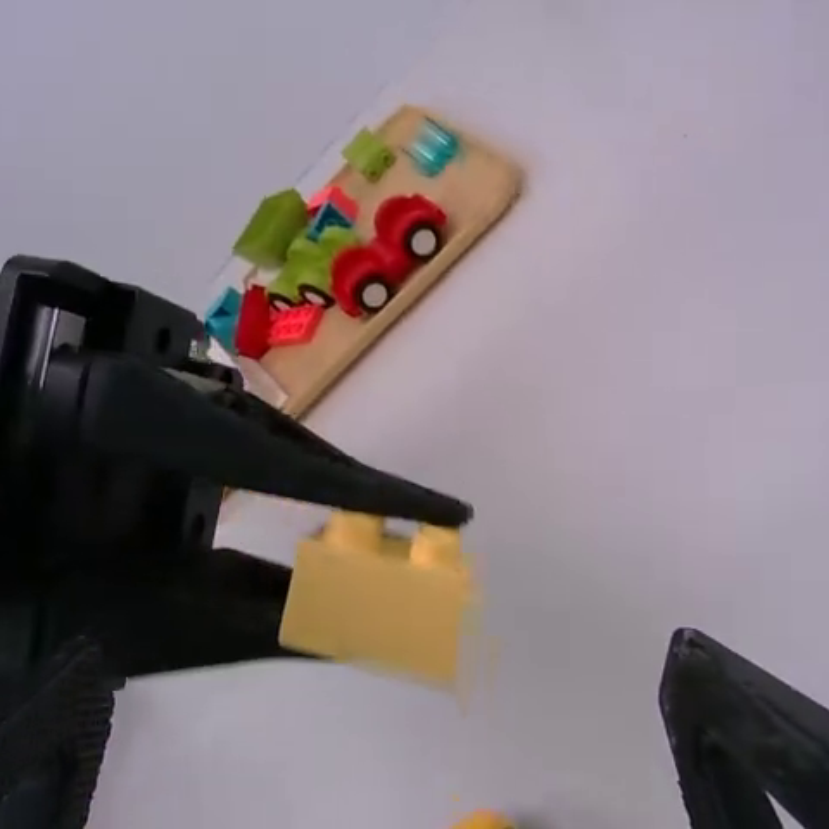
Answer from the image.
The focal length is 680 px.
Q1. Current distance from fingertips to the studded yellow block near (379,600) in mm?
A1. 26

Q2. Along the approach direction, how far must the gripper still advance to reach the red toy car near (370,272) in mm?
A2. 385

Q3. Tell me the sideways distance I'd have to cover to line up with the red toy car near (370,272). Use mm.
A3. left 8

